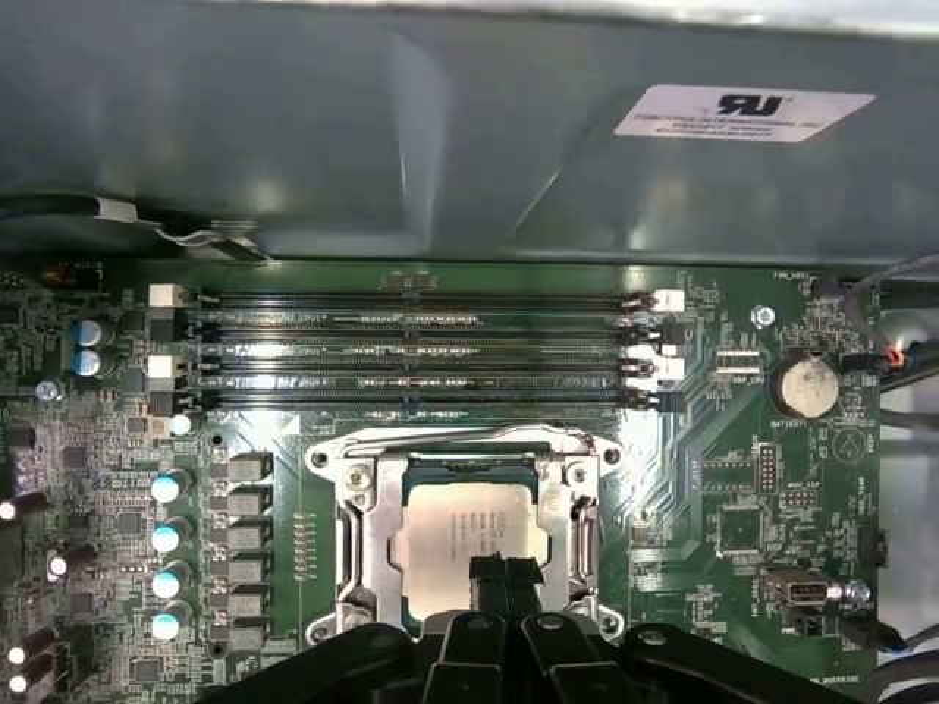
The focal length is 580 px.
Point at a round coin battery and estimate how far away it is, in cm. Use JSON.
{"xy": [804, 385], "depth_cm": 19.2}
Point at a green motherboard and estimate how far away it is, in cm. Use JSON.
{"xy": [704, 484], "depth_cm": 19.6}
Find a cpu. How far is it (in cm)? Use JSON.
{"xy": [457, 527], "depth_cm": 18.1}
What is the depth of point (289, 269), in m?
0.184
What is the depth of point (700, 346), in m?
0.196
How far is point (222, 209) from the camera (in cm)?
14.3
